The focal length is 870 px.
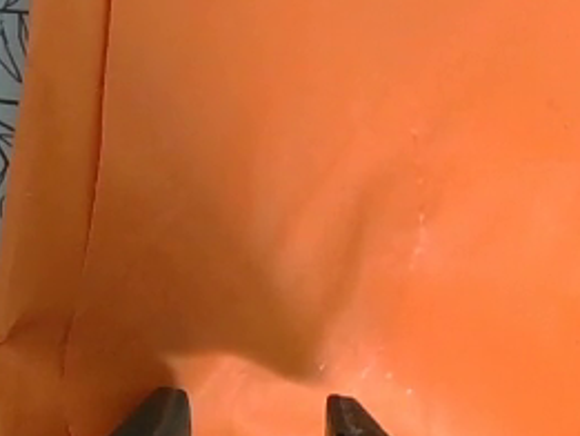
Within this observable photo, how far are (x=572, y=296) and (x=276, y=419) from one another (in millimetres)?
82

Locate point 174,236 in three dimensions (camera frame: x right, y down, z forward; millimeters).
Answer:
(-18, 3, 135)

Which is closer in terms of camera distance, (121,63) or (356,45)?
(121,63)

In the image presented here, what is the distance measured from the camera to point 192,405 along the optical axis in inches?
5.94

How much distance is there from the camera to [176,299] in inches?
5.48

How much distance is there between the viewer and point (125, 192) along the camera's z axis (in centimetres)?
12.9

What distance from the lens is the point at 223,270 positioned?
142 millimetres

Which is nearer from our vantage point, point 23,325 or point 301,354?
point 23,325

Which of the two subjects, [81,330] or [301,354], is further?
[301,354]

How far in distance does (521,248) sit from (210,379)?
3.00 inches

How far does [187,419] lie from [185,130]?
48 mm

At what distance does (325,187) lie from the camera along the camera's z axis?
0.15 meters

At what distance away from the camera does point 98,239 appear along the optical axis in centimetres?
12.9

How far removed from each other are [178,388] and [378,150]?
0.05 meters

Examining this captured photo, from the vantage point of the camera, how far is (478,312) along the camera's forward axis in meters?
0.18

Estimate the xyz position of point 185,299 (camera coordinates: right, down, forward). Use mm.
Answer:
(-17, 13, 140)

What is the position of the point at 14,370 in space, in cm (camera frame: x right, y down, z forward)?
(-4.1, 2.3, 12.8)

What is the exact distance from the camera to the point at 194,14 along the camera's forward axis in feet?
0.41

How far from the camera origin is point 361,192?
0.509 ft

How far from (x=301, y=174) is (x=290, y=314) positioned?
0.03 m

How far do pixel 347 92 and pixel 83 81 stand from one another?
0.05m
